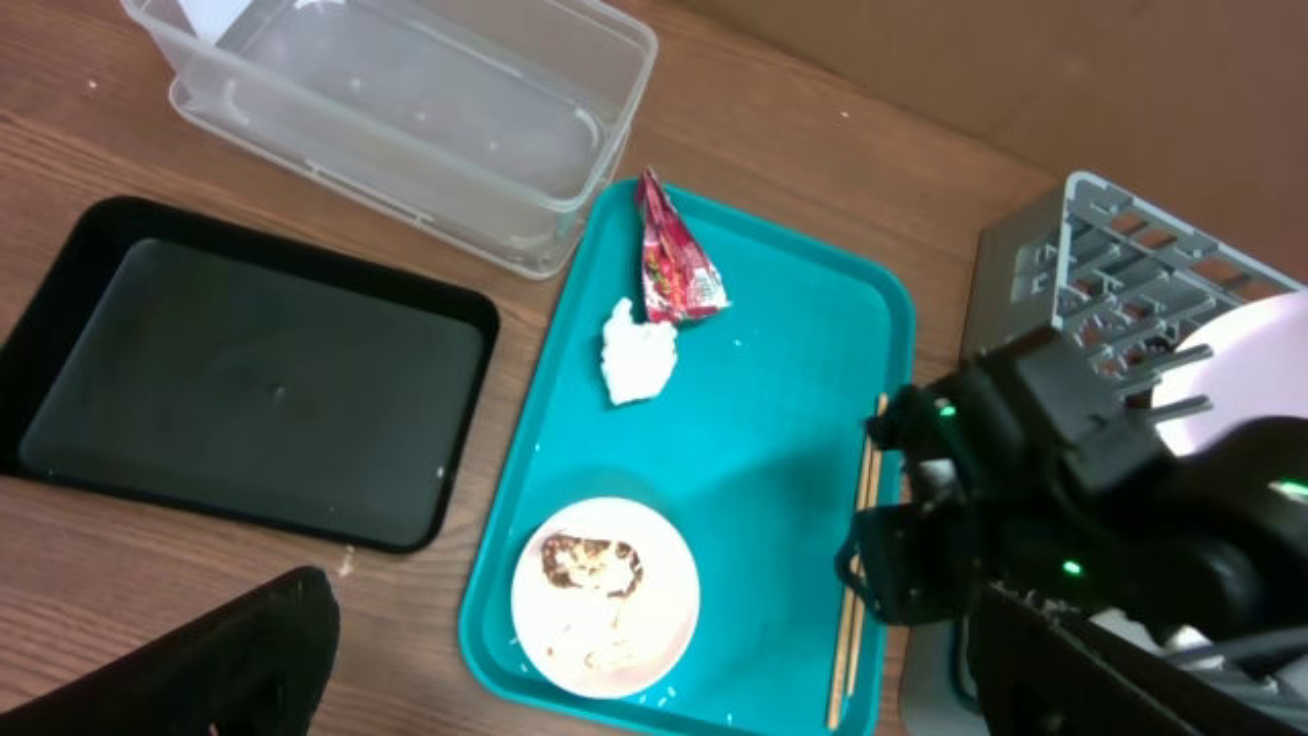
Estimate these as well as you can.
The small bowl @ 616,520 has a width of 12.8 cm.
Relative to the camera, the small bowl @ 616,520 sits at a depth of 46.6 cm.
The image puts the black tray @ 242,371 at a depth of 44.7 cm.
